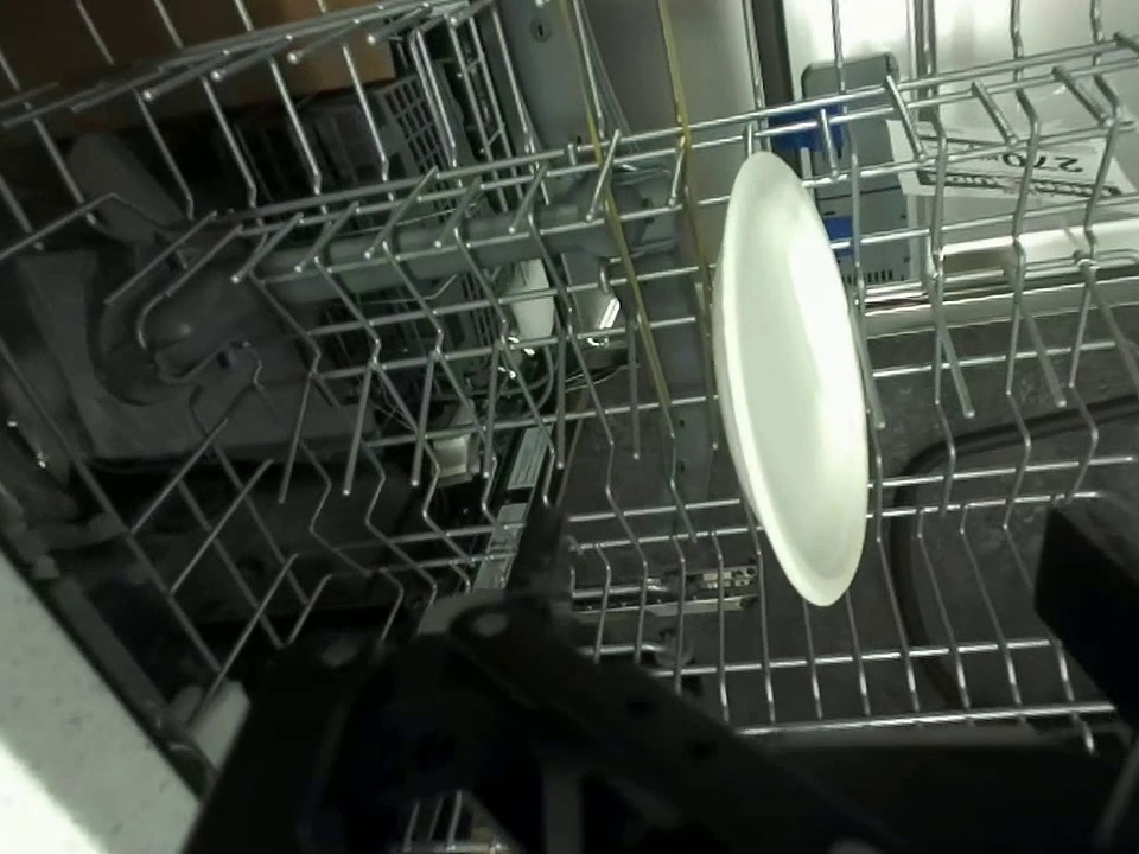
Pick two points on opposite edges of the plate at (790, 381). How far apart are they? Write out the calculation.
Actual size ~ 18.0 cm
Edge pixels: (762, 151), (816, 605)
Size in pixels = sqrt((816 - 762)**2 + (605 - 151)**2) = 457 px
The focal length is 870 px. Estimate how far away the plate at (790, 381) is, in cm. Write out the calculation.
Depth = focal length * actual size / size in pixels = 870 * 18.0 / 457 = 34.3 cm
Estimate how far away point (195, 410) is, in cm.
45.7
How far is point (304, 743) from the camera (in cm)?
9.2
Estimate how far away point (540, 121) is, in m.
0.422
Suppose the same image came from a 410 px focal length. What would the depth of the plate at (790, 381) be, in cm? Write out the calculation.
Depth = focal length * actual size / size in pixels = 410 * 18.0 / 457 = 16.1 cm
